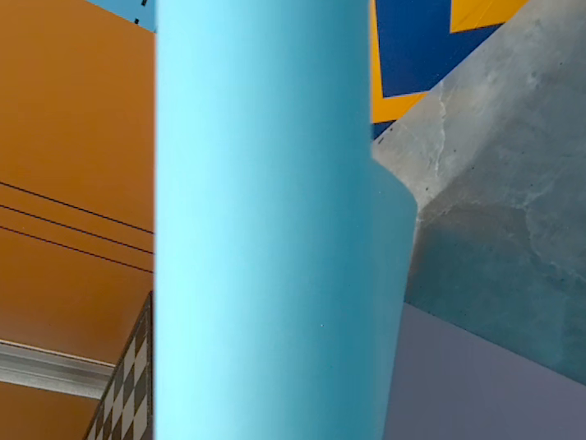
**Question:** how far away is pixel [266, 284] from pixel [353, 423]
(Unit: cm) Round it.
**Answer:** About 2 cm

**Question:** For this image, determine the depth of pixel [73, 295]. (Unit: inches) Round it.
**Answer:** About 24 in

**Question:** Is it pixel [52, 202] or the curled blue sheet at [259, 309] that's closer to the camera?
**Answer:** The curled blue sheet at [259, 309]

